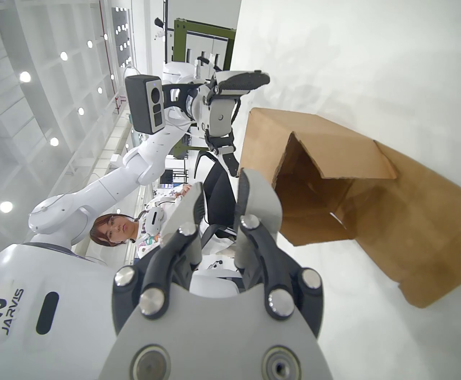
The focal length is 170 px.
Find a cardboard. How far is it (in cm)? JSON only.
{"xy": [340, 185], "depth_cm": 16.8}
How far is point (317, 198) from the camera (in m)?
0.19
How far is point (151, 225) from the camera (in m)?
0.89
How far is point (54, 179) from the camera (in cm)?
398.1
